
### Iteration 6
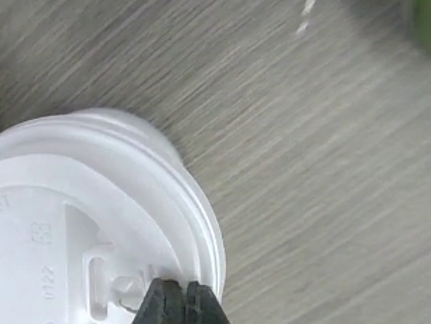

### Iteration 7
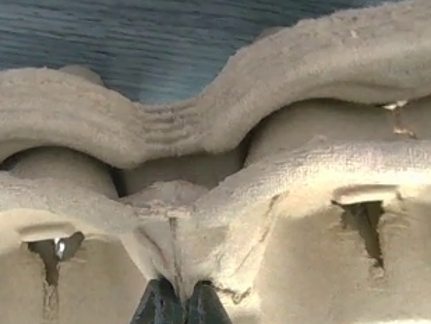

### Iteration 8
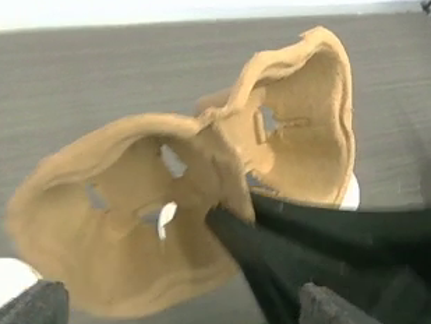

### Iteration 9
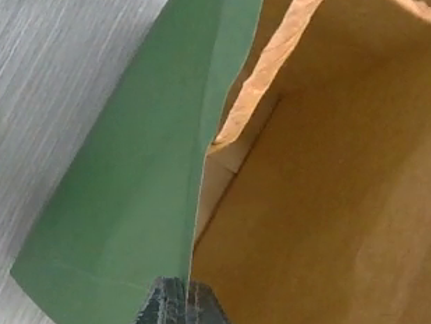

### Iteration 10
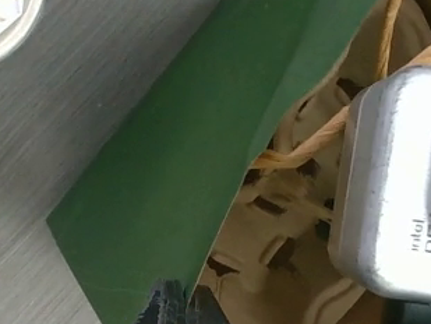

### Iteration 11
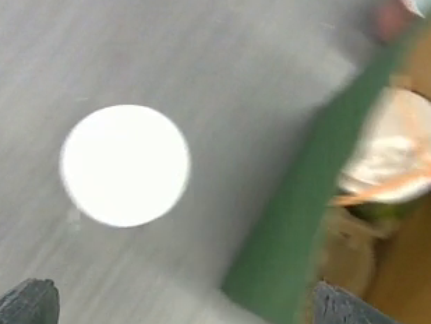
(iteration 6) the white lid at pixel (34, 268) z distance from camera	153 mm
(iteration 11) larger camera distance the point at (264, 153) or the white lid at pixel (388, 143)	The point at (264, 153)
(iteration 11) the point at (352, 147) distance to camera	283 mm
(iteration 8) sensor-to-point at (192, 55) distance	812 mm
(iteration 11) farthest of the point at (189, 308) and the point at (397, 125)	The point at (189, 308)
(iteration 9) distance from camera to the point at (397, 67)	284 mm
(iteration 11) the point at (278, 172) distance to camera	533 mm
